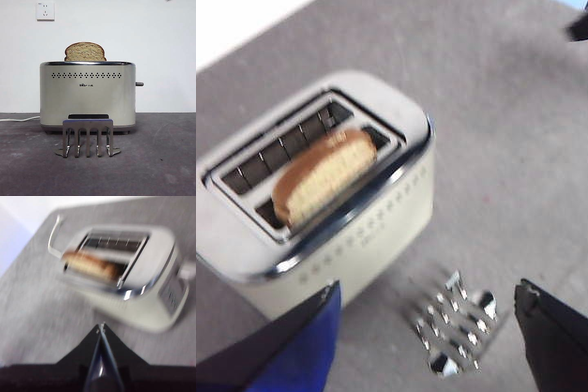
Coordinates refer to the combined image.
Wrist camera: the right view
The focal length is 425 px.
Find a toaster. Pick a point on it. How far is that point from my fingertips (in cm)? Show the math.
Where the fingertips would meet: pixel (428, 294), depth ~ 13.3 cm
Toaster: pixel (339, 238), depth ~ 39.0 cm
Forward = object depth - fingertip depth = 39.0 - 13.3 = 25.7 cm
Right of the fingertips ~ -8.2 cm
Down from the fingertips ~ 0.1 cm
Straight-line distance = sqrt(forward**2 + right**2 + down**2) = sqrt(25.7**2 + (-8.2)**2 + 0.1**2) = 27.0 cm
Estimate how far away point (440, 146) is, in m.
0.656
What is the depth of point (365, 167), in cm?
40.5
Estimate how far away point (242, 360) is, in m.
0.084
